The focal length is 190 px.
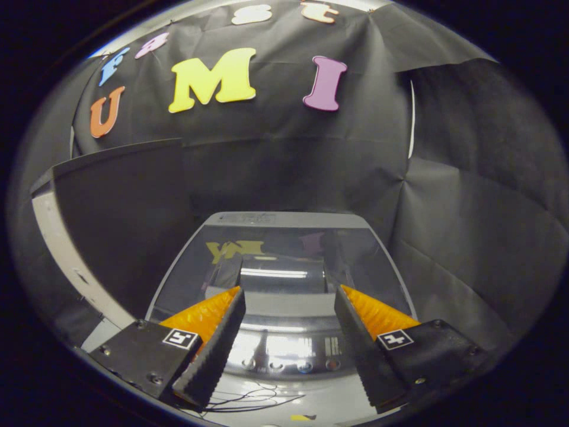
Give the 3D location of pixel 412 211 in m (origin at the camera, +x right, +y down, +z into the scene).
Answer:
(0.473, -0.010, 0.596)

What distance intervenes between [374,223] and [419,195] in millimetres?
241

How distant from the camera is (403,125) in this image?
0.553 meters

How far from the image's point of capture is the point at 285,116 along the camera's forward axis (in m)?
0.626

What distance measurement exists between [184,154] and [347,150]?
0.650m

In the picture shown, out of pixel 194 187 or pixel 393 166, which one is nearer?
pixel 393 166

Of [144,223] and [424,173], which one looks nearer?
[144,223]

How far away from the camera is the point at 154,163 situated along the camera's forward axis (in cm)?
29.5

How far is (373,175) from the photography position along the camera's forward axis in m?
0.670

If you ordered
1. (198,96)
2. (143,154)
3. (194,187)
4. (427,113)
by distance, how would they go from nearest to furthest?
(143,154)
(427,113)
(198,96)
(194,187)

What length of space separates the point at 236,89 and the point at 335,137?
439mm

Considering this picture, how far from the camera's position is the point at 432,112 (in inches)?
16.24

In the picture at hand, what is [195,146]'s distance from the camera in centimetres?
65.0

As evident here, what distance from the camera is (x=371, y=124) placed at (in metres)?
0.597

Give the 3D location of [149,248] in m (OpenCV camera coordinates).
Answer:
(-0.252, 0.074, 0.283)

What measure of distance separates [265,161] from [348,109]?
406 mm

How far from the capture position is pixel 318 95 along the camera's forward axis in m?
0.580
